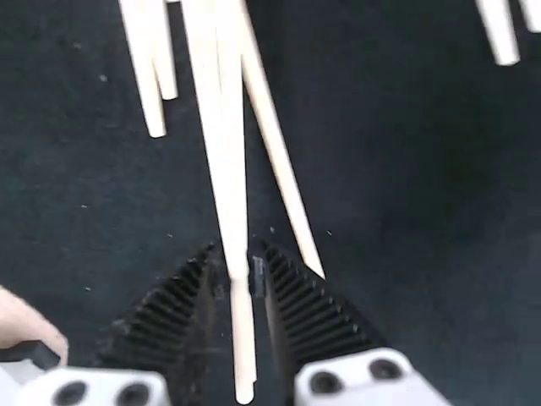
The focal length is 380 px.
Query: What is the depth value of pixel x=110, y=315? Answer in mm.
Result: About 161 mm.
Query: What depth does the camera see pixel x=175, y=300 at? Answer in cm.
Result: About 10 cm.
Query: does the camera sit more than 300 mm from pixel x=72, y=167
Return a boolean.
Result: False
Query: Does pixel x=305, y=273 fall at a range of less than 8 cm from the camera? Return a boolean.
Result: False
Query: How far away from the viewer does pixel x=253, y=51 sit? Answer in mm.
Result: About 125 mm.
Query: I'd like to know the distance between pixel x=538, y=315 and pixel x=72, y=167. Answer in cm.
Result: About 22 cm.
